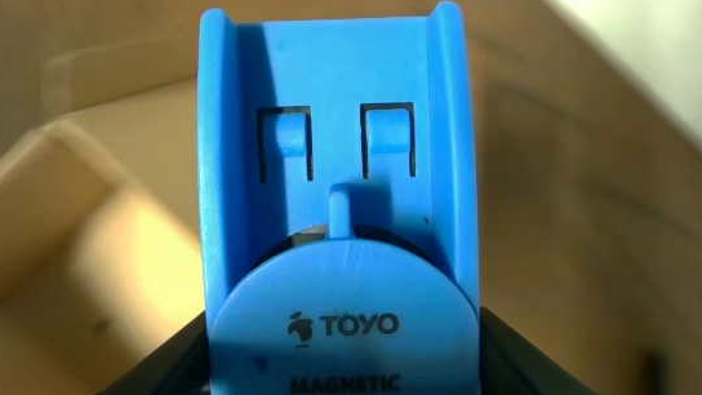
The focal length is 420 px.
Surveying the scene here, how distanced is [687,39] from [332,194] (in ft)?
1.17

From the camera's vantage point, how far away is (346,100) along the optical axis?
0.276 ft

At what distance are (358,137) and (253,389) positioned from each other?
50 mm

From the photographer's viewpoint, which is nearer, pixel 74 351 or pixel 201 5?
pixel 74 351

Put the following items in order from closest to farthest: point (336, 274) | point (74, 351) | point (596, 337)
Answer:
point (336, 274) → point (74, 351) → point (596, 337)

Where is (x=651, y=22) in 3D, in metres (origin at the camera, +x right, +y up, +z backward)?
(0.229, 0.133, -0.313)

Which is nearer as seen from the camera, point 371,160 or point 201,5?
point 371,160

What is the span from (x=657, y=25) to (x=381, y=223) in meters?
0.35

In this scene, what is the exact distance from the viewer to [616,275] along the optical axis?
32.8cm

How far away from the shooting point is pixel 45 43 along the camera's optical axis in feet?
1.07

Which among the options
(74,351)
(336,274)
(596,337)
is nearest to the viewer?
(336,274)

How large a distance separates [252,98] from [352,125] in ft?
0.07

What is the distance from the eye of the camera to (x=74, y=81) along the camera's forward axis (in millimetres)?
323

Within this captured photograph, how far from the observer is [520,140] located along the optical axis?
0.34m

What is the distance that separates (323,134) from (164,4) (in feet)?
1.07

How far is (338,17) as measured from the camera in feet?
1.13

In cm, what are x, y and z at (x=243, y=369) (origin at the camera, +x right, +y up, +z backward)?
(-1.9, -3.0, -7.2)

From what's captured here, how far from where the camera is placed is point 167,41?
33.1 centimetres

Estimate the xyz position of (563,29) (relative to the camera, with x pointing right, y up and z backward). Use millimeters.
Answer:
(182, 145, -354)

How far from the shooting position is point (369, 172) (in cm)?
8.5

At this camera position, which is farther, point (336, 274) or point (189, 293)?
point (189, 293)

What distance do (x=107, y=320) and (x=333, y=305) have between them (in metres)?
0.29

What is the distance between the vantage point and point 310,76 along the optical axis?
0.08 metres
